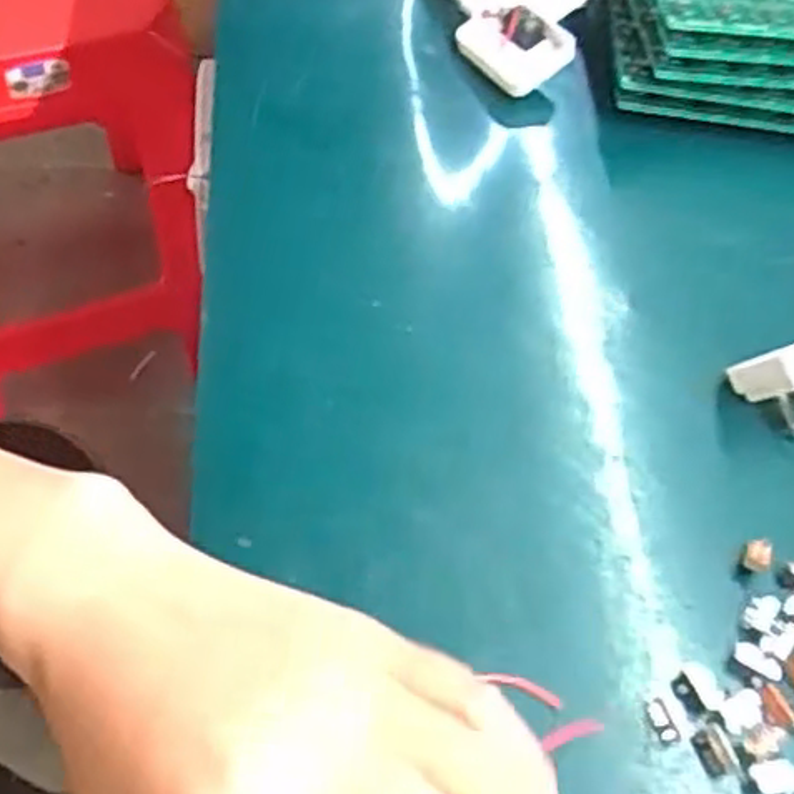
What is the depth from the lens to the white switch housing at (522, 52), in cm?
47.8
